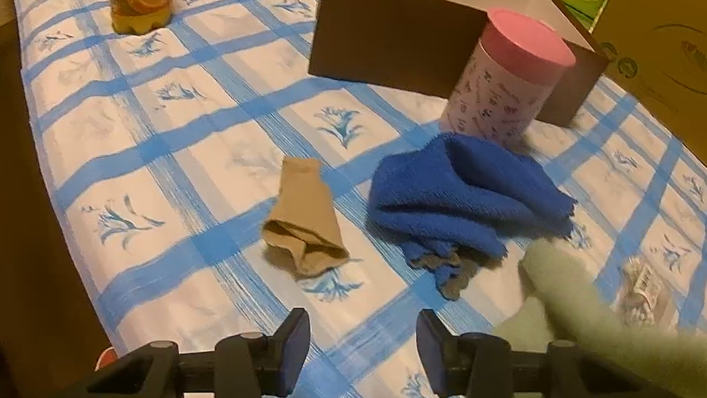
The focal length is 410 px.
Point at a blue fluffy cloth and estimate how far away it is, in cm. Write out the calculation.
Location: (445, 194)
Edges: (441, 134), (492, 258)
Size in pixels = √((492 - 441)² + (258 - 134)²) = 134 px
Physical size ≈ 10.5 cm
Depth = focal length · physical size / size in pixels = 410 · 10.5 / 134 = 32.1 cm
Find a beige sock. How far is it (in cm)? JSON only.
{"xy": [300, 224], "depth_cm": 27.5}
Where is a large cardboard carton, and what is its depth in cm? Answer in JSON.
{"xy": [682, 49], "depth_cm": 50.8}
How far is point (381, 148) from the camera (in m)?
0.380
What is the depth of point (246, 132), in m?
0.355
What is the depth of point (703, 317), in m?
0.339
